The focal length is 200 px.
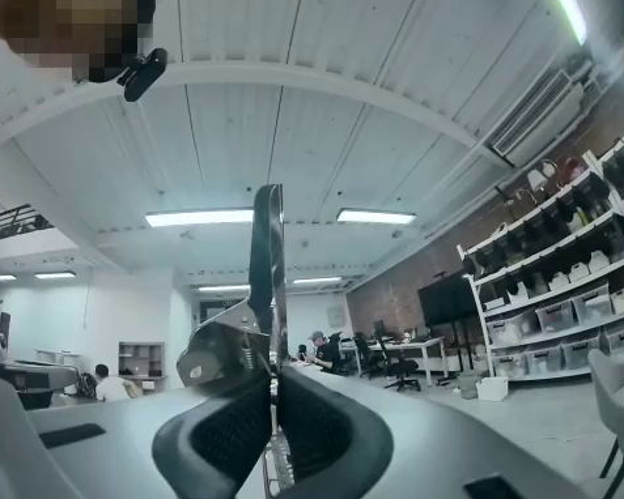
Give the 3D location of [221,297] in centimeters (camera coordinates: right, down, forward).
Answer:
(-257.5, 135.8, 514.9)

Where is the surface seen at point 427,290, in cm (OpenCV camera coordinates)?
(209.4, 70.2, 333.8)

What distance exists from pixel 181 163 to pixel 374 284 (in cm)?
494.8

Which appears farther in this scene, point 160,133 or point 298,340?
point 298,340

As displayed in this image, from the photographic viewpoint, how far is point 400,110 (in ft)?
4.702

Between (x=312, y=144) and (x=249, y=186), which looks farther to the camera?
(x=249, y=186)

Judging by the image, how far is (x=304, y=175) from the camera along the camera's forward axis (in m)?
2.201

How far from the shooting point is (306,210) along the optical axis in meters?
2.809

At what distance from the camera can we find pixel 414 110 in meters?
1.443

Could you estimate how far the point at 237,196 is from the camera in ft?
7.338

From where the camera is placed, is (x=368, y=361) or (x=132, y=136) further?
(x=368, y=361)

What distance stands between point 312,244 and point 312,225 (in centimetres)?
75.1

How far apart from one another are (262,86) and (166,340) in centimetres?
381.3

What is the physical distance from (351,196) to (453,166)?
1483 mm

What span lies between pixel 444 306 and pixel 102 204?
515.2cm

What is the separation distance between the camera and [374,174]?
237.6 cm

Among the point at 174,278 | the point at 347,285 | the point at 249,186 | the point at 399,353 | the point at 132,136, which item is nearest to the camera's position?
the point at 132,136

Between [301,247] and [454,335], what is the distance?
307.8 centimetres

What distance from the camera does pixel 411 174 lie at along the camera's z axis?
2.453m

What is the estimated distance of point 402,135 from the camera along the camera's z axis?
6.205 ft

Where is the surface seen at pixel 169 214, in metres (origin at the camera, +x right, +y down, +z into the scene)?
(-1.376, -0.371, 1.625)

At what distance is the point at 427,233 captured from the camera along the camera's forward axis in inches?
145.76

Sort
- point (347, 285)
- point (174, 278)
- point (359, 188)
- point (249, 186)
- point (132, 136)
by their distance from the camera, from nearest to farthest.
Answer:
point (132, 136) < point (249, 186) < point (359, 188) < point (174, 278) < point (347, 285)
